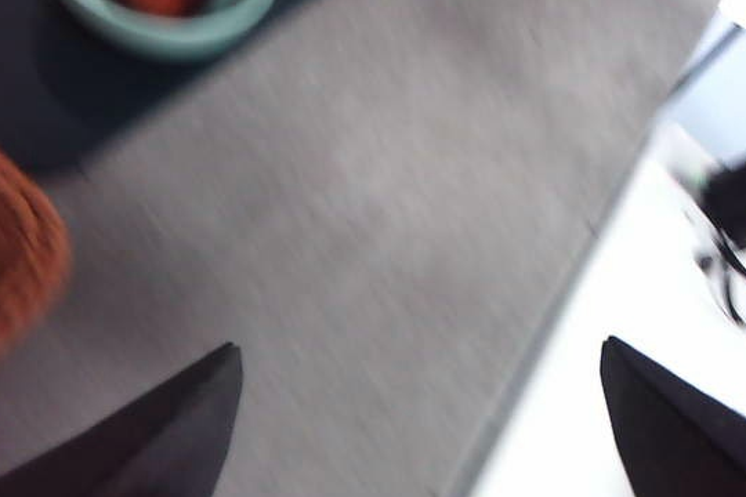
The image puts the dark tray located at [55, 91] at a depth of 32.9 centimetres.
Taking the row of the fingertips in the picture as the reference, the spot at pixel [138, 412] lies below it.
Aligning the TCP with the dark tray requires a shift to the left.
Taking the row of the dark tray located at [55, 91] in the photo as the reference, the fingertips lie below it.
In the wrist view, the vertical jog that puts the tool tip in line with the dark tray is 1.2 centimetres up.
